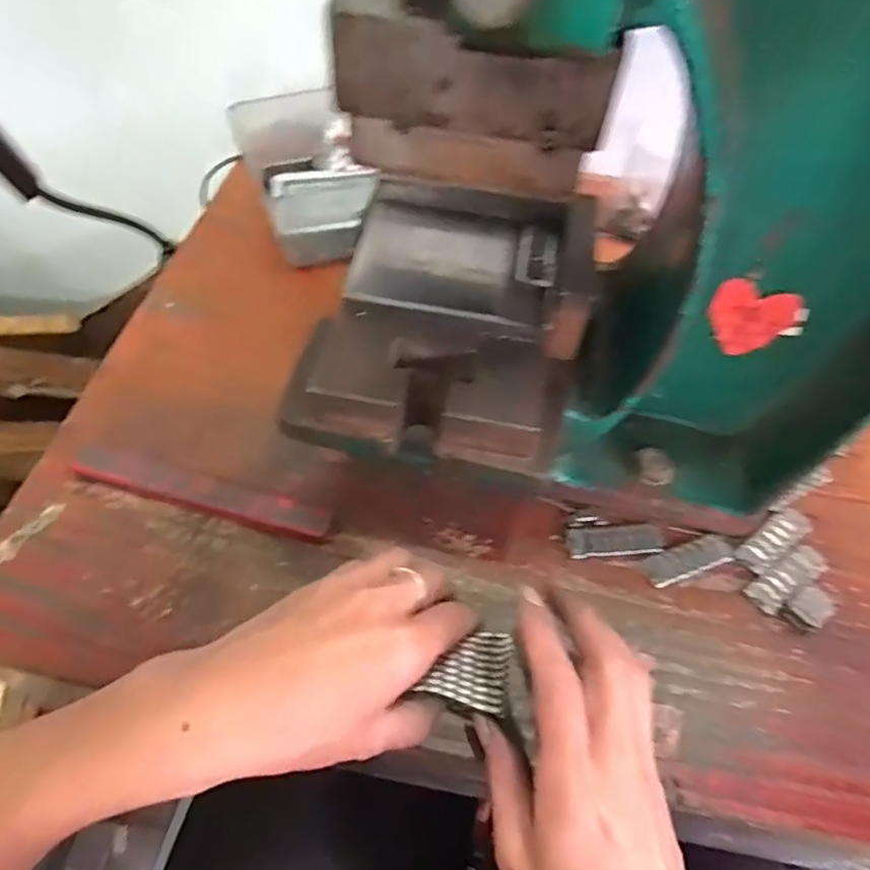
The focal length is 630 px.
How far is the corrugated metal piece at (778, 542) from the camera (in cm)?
35.8
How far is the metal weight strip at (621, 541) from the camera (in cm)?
35.3
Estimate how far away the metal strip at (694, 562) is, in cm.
35.1
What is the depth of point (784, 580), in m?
0.343
